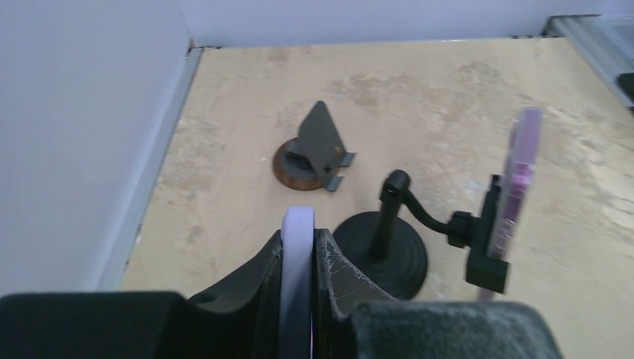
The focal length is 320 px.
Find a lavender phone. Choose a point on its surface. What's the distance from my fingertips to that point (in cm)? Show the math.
Where the fingertips would meet: pixel (304, 237), depth ≈ 14.8 cm
Lavender phone: pixel (516, 179), depth ≈ 15.8 cm
Ahead = object depth - fingertip depth = 15.8 - 14.8 = 1.0 cm
Right of the fingertips ≈ 10.4 cm
Down from the fingertips ≈ -2.6 cm
Distance = √(ahead² + right² + down²) = √(1.0² + 10.4² + (-2.6)²) = 10.8 cm
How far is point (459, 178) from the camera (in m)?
0.424
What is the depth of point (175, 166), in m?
0.452
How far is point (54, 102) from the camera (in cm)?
31.7
